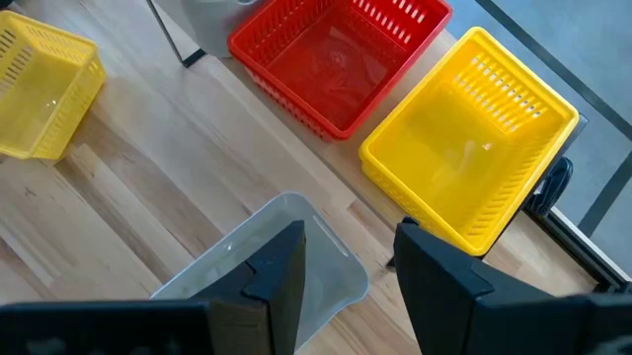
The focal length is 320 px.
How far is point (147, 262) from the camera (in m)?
0.379
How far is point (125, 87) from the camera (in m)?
0.426
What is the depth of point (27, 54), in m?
0.403
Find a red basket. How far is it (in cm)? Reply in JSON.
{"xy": [326, 50], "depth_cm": 34.5}
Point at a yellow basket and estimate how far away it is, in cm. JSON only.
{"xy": [457, 153], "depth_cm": 30.1}
